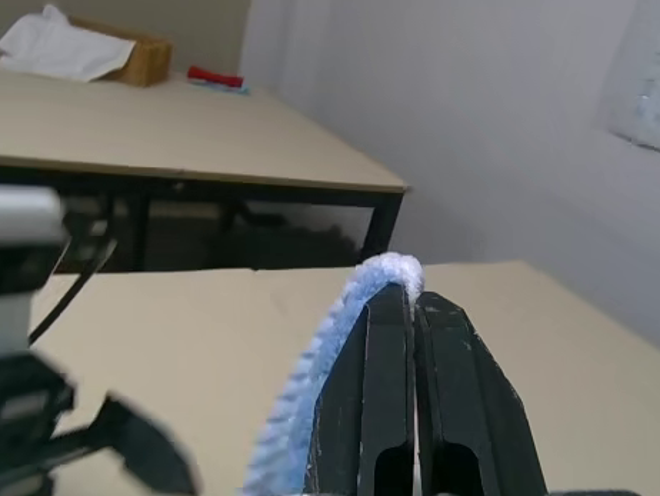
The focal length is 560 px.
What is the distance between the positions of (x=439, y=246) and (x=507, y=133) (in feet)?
1.486

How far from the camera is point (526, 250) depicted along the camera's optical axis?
1603mm

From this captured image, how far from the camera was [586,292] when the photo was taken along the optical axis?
1.440m

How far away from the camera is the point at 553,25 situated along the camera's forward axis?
1.508 metres

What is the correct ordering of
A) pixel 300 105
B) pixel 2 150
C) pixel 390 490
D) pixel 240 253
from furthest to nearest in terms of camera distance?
pixel 300 105
pixel 240 253
pixel 2 150
pixel 390 490

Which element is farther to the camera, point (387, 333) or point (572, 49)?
point (572, 49)

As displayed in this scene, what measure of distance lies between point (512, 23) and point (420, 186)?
0.601m

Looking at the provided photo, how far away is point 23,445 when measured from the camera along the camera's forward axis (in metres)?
0.254

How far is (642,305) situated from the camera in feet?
4.301

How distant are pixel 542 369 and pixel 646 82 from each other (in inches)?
34.52

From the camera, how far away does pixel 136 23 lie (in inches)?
85.49

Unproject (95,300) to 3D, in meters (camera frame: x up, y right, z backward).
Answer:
(-0.061, -0.270, -0.656)

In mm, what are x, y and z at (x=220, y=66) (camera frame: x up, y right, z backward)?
(771, -463, -2430)

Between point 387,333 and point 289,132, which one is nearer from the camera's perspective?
point 387,333

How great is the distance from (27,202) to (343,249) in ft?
5.952

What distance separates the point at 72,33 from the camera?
1.600 metres

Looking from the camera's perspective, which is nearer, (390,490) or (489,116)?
(390,490)

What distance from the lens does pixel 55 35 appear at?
5.206 feet

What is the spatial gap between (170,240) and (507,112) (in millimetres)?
1119

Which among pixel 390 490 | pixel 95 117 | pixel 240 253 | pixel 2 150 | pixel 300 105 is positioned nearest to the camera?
pixel 390 490

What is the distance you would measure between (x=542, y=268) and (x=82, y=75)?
1380mm

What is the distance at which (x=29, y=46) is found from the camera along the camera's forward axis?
5.127 ft

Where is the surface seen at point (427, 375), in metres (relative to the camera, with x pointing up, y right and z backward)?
(-0.021, 0.016, -0.092)
